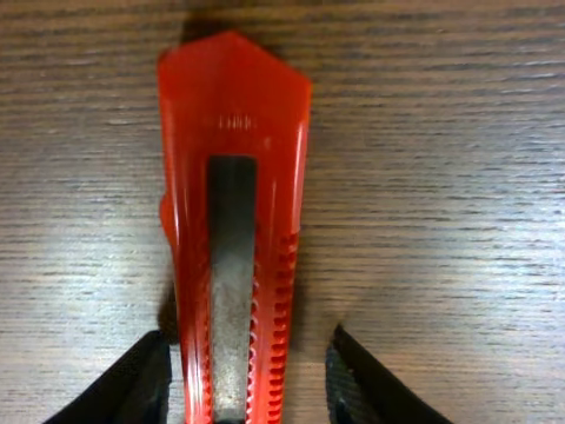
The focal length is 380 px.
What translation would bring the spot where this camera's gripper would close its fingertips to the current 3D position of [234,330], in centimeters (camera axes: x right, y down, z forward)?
(-0.2, -0.9, -1.4)

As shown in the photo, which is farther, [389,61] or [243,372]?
[243,372]

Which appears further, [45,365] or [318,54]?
[45,365]

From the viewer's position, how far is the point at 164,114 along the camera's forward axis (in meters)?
0.061

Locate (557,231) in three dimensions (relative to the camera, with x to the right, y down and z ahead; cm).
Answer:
(5.4, 0.4, 8.0)

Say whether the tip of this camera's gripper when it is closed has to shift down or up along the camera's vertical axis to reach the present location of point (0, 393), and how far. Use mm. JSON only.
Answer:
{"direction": "down", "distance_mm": 22}

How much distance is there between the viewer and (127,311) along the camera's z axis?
92 millimetres

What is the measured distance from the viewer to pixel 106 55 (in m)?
0.063

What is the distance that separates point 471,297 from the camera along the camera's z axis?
8.9 centimetres

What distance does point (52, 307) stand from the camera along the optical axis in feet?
0.300

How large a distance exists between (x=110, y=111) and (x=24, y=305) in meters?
0.059

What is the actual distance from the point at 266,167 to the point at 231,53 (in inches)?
0.74

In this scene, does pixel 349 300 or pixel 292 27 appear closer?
pixel 292 27

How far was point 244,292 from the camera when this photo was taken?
0.250 ft

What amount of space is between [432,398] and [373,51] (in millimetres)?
92

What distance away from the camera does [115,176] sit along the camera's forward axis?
0.074 meters

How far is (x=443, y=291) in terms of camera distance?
8.8 cm

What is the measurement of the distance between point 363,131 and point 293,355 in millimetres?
60

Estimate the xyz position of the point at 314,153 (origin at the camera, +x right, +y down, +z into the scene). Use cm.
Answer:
(0.6, -1.1, 7.1)

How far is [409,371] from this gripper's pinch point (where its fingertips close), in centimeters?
4.2

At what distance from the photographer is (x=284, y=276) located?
0.247 feet

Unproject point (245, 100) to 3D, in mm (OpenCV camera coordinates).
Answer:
(-6, -18, 60)

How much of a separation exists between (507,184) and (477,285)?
0.025 metres

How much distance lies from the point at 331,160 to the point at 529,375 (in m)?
0.079

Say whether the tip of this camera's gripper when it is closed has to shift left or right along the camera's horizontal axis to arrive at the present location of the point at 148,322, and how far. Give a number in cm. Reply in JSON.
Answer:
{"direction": "left", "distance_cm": 2.5}
